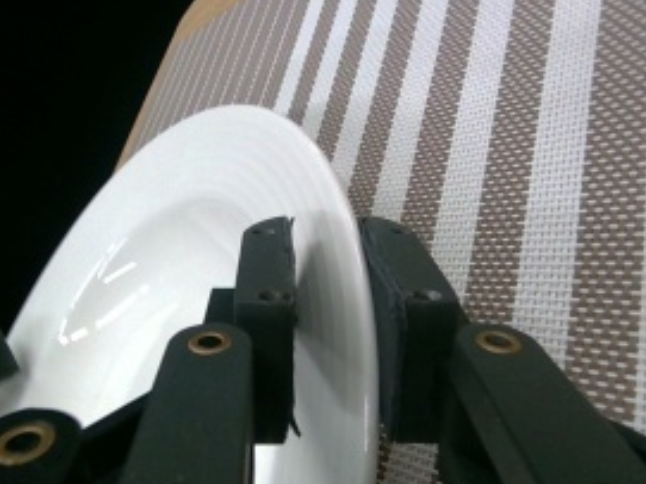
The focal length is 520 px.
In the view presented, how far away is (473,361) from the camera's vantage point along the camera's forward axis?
67 mm

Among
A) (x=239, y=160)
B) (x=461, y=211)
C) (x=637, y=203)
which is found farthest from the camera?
(x=239, y=160)

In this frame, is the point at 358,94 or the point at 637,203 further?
the point at 358,94

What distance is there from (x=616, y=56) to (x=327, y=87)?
10.0 centimetres

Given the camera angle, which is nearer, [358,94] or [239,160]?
[239,160]

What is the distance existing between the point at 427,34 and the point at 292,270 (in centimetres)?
11.4

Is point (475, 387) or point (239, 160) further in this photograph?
point (239, 160)

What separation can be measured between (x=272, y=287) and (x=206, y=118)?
0.112 metres

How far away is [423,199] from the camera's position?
0.139 metres

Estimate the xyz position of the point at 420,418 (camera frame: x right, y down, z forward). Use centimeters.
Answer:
(1.4, 2.6, 7.8)

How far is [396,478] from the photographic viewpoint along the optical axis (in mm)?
112

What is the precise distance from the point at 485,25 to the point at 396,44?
1.31 inches

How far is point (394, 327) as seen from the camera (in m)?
0.076

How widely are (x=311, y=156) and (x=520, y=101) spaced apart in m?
0.058

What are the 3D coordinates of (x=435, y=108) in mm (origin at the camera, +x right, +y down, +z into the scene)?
(32, -38, 150)

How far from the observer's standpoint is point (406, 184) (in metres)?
0.146

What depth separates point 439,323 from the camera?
74 mm

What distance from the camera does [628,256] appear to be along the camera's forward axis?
10.0cm

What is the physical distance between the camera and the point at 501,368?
0.216 feet

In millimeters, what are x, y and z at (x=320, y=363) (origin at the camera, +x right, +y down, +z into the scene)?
(-1, 20, 87)

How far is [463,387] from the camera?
0.219 ft

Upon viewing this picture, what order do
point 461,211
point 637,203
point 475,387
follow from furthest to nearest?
point 461,211 → point 637,203 → point 475,387
